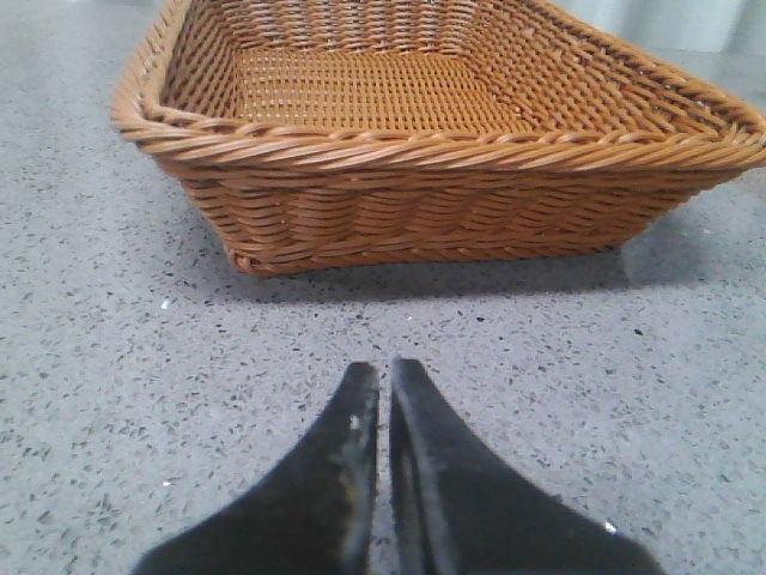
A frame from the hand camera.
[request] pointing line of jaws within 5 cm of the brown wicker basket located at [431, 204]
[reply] yes
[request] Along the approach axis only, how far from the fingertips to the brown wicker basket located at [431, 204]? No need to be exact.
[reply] ~10 cm
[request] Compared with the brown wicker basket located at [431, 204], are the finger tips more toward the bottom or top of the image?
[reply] bottom
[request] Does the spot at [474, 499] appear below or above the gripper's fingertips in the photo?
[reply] below
